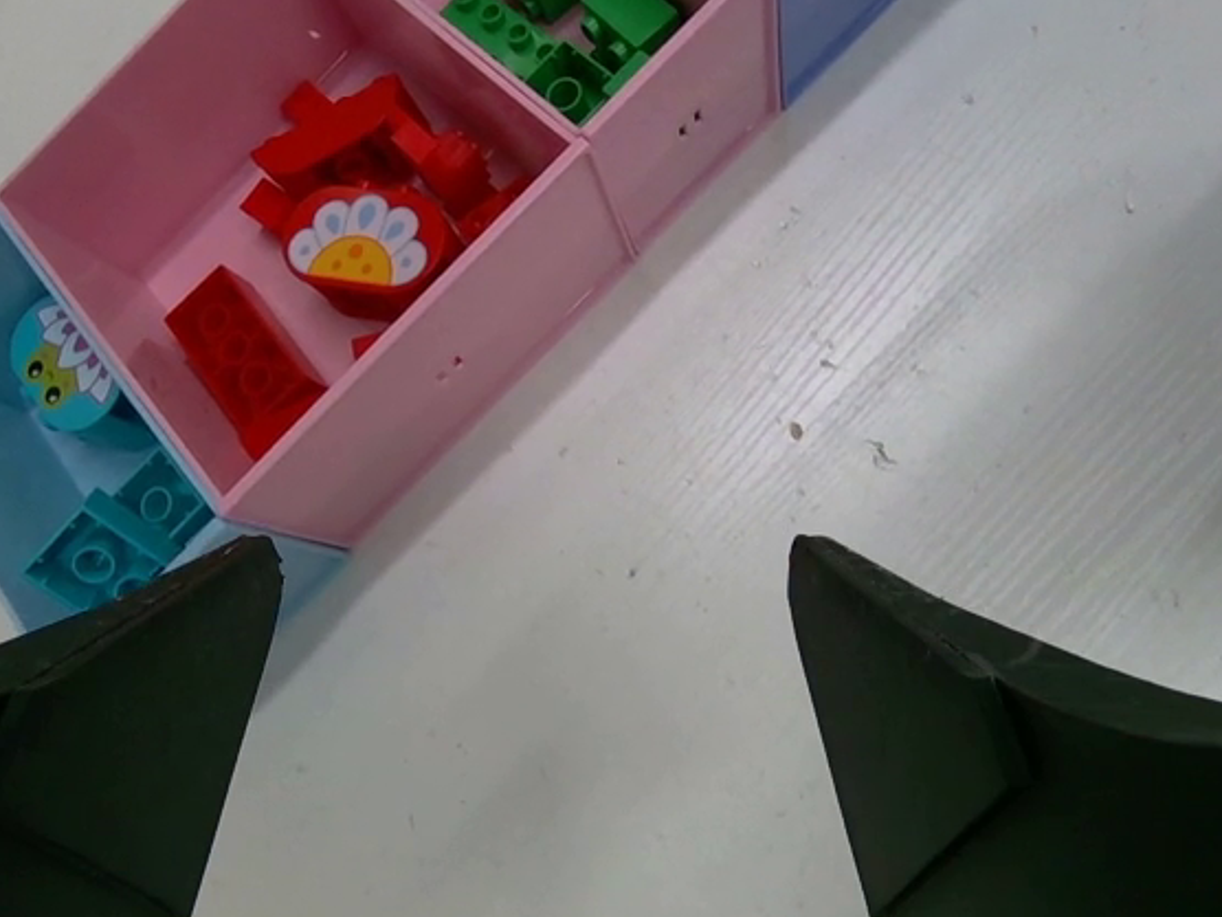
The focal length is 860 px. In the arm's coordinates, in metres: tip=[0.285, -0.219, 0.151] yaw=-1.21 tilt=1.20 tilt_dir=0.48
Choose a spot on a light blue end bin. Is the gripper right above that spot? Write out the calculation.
Light blue end bin: pixel (14, 480)
Spot straight below the gripper: (664, 632)
Offset right in the picture ≈ -0.231 m
Offset up in the picture ≈ 0.057 m
Picture right, in the arm's axes = (cos(yaw), sin(yaw)) = (cos(-1.21), sin(-1.21)) = (0.353, -0.936)
Picture up, in the arm's axes = (-sin(yaw), cos(yaw)) = (0.936, 0.353)
Move = offset right × picture right + offset up × picture up = -0.231 × (0.353, -0.936) + 0.057 × (0.936, 0.353) = (-0.028, 0.236) m
Target = tip + move = (0.285, -0.219) + (-0.028, 0.236) = (0.257, 0.017) m
Length of the move = √((-0.028)² + 0.236²) = 0.238 m
Lined up (within 0.02 m)? 0.238 ≥ 0.02, so no
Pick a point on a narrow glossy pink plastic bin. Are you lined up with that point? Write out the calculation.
Narrow glossy pink plastic bin: pixel (126, 216)
Spot straight below the gripper: (664, 632)
Offset right in the picture ≈ -0.200 m
Offset up in the picture ≈ 0.163 m
Picture right, in the arm's axes = (cos(yaw), sin(yaw)) = (cos(-1.21), sin(-1.21)) = (0.353, -0.936)
Picture up, in the arm's axes = (-sin(yaw), cos(yaw)) = (0.936, 0.353)
Move = offset right × picture right + offset up × picture up = -0.200 × (0.353, -0.936) + 0.163 × (0.936, 0.353) = (0.082, 0.245) m
Target = tip + move = (0.285, -0.219) + (0.082, 0.245) = (0.367, 0.026) m
Length of the move = √(0.082² + 0.245²) = 0.258 m
Lined up (within 0.02 m)? 0.258 ≥ 0.02, so no
